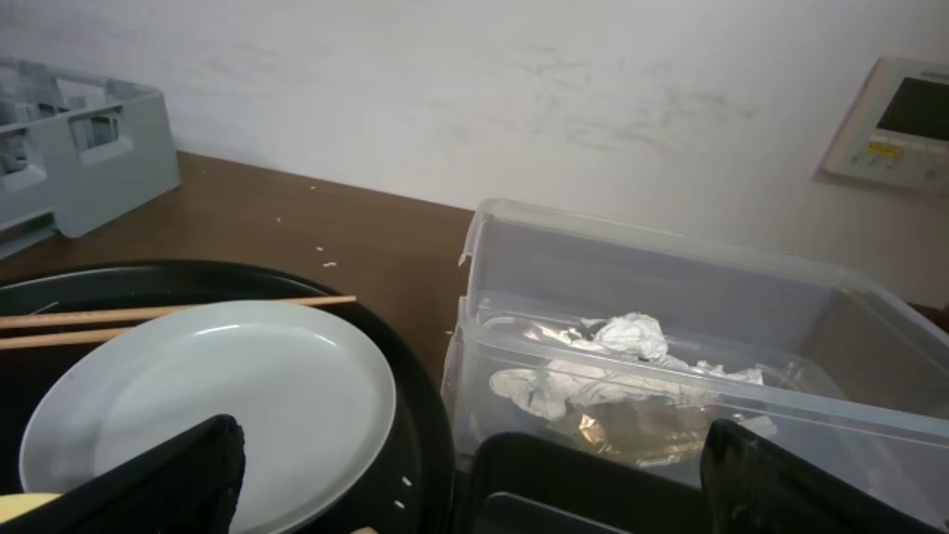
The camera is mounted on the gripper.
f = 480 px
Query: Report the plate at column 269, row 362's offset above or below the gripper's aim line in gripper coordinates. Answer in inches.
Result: For the arm to point straight at the plate at column 269, row 362, its up/down shift in the tool frame is 5.0in down.
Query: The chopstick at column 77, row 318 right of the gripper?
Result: no
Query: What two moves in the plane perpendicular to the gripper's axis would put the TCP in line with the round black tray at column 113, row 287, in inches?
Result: It's 10.9in left and 3.8in down in the gripper's frame.
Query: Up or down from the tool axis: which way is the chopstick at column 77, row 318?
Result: To aim directly at the chopstick at column 77, row 318, the end effector must shift, in its own frame, down.
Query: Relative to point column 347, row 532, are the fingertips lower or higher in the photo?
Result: In the photo, the fingertips appear higher than point column 347, row 532.
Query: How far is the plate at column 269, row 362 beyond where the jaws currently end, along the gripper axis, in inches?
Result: Roughly 7.9in ahead of the tips.
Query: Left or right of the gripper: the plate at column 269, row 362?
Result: left
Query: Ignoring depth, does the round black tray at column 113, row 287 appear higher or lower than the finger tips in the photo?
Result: In the photo, the round black tray at column 113, row 287 appears higher than the finger tips.
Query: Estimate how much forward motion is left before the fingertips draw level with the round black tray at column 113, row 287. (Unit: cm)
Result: Still 25.2cm.
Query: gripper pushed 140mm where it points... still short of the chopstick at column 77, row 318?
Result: yes
